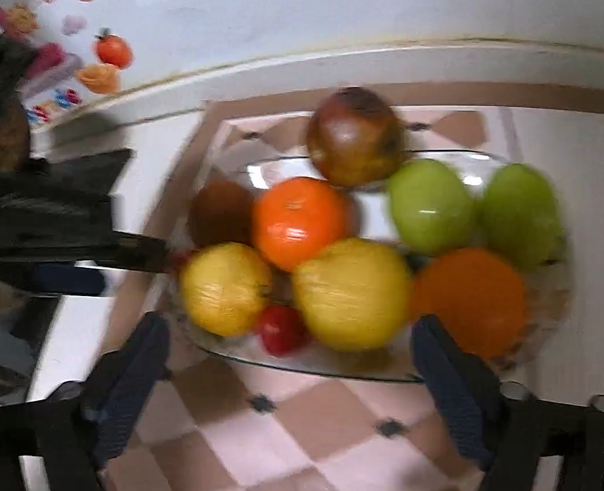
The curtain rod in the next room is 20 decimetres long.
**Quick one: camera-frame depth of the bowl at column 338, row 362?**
19.1 cm.

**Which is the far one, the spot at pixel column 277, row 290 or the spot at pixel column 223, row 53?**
The spot at pixel column 223, row 53.

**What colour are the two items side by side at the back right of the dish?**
They are both green.

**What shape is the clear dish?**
Oval

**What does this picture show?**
A robot gripper is held over a clear dish of assorted fruit that sits on a checked surface next to a wall with stickers.

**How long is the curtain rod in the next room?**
The curtain rod is 20 decimetres long.

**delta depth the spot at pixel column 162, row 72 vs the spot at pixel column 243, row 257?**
17.7 cm.

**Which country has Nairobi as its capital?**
Kenya

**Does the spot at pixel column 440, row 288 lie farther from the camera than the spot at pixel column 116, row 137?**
No.

